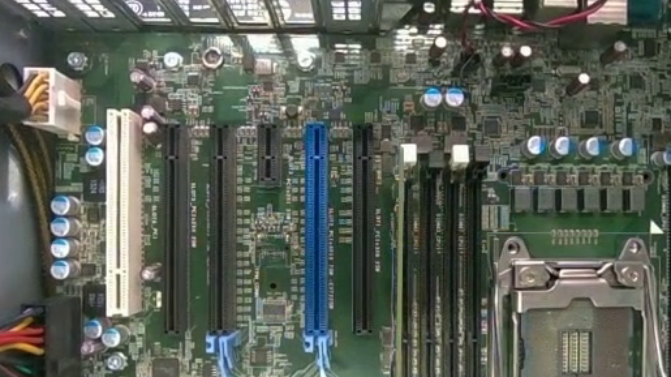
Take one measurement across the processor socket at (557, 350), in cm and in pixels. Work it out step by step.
True size ≈ 8.0 cm
Endpoints: (490, 352), (660, 348)
Size in the image = sqrt((660 - 490)^2 + (352 - 348)^2) = 170 px
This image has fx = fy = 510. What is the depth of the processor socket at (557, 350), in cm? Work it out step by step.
Distance = focal length * true size / size in the image = 510 * 8.0 / 170 = 24.0 cm
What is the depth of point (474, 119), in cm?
23.4
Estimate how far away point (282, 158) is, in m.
0.23
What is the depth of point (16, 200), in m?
0.21
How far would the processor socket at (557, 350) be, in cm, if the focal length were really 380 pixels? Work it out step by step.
Distance = focal length * true size / size in the image = 380 * 8.0 / 170 = 17.9 cm
